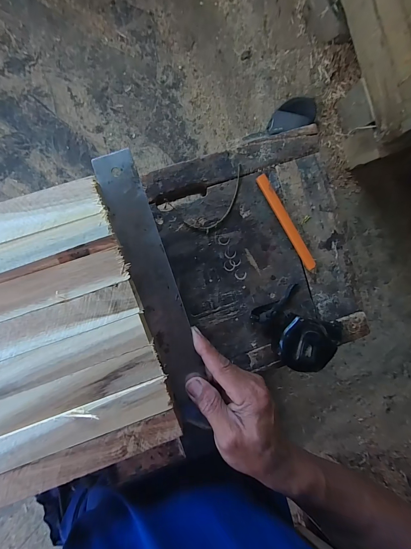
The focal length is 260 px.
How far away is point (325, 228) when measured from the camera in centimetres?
30.3

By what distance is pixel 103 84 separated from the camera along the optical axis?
2.243 ft

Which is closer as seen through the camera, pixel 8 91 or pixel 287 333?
pixel 287 333

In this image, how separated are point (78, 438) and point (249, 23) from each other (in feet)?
3.16

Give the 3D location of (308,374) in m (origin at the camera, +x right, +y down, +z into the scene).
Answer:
(0.323, 0.312, 0.808)

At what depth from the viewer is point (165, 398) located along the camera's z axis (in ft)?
0.75

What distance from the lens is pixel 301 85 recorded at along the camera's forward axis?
27.73 inches

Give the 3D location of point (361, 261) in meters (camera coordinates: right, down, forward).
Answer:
(0.459, -0.039, 0.758)

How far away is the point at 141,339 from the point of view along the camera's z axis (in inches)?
8.88

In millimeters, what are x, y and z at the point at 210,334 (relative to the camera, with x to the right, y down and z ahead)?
(6, 68, 293)

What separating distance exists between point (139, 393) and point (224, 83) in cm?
81.1

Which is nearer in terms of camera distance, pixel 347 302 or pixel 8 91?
pixel 347 302

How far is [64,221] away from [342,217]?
0.74 meters

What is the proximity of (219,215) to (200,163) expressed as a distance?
0.06 metres

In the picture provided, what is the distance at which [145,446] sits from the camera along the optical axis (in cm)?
23.1

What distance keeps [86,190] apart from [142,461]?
260 millimetres

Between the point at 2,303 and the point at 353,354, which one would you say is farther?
the point at 353,354

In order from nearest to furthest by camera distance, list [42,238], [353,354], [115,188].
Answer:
[42,238], [115,188], [353,354]

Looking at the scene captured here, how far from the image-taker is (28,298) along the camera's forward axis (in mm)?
213

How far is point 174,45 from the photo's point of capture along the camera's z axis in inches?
27.57

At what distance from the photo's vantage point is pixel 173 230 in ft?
0.92

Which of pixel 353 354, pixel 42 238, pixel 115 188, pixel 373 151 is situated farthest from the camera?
pixel 353 354

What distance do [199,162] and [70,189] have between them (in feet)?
0.44
